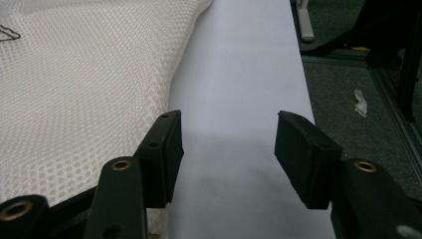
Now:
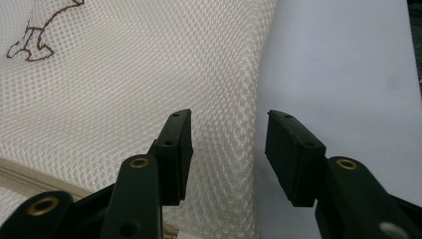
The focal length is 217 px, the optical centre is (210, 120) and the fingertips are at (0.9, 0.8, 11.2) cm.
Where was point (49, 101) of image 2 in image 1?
out of view
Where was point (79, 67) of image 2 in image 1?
[7, 92]
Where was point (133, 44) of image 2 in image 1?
[65, 69]
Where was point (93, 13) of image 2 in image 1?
[28, 46]
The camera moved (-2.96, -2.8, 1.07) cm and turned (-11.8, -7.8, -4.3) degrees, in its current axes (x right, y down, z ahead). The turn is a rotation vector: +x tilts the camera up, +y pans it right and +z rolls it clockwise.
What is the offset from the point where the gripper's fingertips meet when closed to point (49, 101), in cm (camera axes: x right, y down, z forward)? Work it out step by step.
In image 1: out of view, so can't triangulate
Depth by eye ≈ 16.1 cm
Right of the camera ≈ -12.1 cm
Down from the camera ≈ -1.4 cm
From the fingertips = (right, down, depth) − fingertips = (-12.1, -1.4, 16.1) − (0.9, 0.8, 11.2) = (-13.0, -2.2, 4.9) cm
Between the fingers? no
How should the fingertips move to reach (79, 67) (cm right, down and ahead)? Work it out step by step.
In image 1: (7, 92)
Lens distortion: small
Corrected for the turn = (7, 92) rotated by (11.8, 7.8, 4.3) degrees = (52, 37)
Disparity in y = 37 − 67 = -30 px
Pixels from centre = 37 − 120 = -83 px
Depth = (focal length × move down − pixels from centre × move ahead) ÷ disparity = (217 × (-2.8) − (-83) × 1.07) ÷ (-30) = (-607.6 − (-88.81)) ÷ (-30) = -518.79 ÷ (-30) = 17.3 cm
Right of the camera ≈ -10.6 cm
Down from the camera ≈ -4.3 cm
From the fingertips = (right, down, depth) − fingertips = (-10.6, -4.3, 17.3) − (0.9, 0.8, 11.2) = (-11.5, -5.1, 6.1) cm
Between the fingers? no
